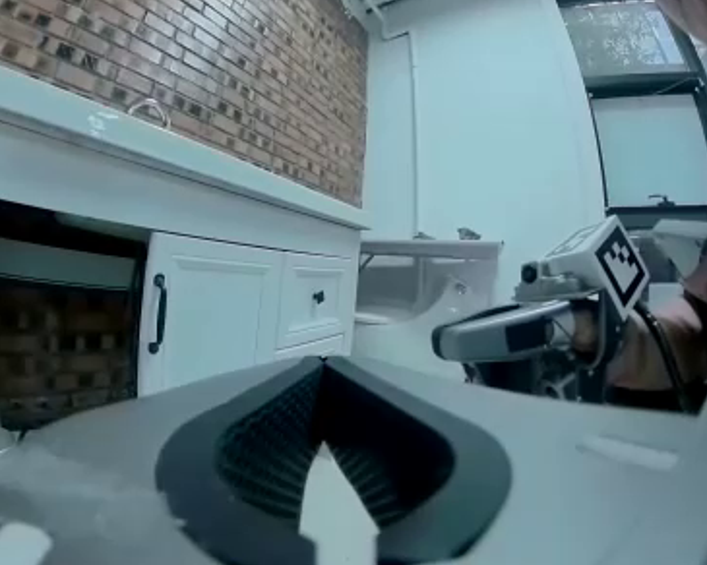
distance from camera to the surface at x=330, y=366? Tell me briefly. Estimated at 4.3 inches.
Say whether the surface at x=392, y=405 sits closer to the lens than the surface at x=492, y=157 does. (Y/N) Y.
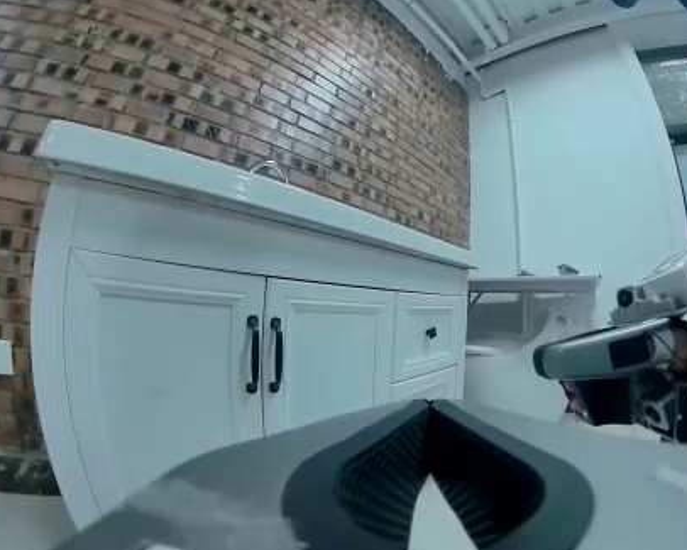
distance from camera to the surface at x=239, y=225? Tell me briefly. Estimated at 16.2 inches.
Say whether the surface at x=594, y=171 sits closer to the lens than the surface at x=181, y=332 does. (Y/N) N.
